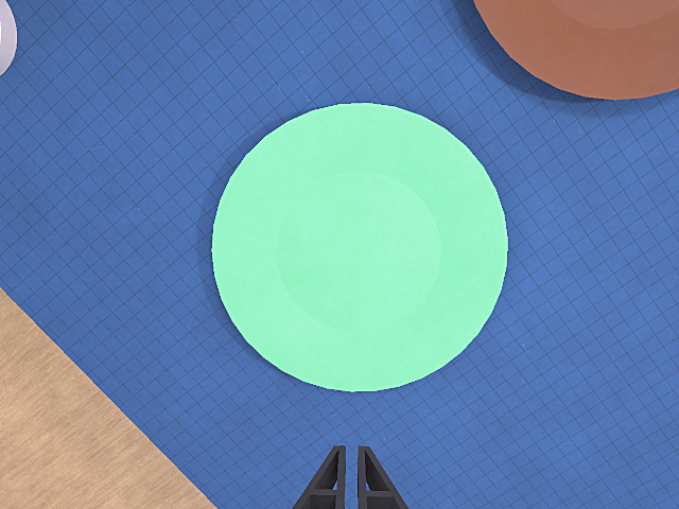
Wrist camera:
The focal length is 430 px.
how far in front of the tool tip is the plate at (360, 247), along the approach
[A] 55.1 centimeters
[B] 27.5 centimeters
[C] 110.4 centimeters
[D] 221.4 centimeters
B
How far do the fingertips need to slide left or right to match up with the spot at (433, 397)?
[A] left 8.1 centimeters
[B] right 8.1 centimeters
B
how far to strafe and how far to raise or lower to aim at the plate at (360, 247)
right 0.6 centimeters, up 1.4 centimeters
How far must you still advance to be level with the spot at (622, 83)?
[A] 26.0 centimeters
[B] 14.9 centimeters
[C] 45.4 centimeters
A
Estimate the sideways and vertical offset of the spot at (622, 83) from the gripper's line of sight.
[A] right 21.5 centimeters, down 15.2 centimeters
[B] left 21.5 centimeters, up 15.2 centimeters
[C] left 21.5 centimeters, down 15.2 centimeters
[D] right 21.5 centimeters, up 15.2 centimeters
D
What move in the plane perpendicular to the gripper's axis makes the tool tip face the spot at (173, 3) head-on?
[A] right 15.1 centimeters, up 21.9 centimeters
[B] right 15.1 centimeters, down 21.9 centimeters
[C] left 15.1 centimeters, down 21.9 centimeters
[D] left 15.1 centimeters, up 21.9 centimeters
D
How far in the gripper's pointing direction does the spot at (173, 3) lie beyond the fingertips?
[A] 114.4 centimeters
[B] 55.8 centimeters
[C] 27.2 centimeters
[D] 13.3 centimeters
C
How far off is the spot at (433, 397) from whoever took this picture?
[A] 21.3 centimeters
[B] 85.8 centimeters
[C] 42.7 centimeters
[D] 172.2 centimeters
C
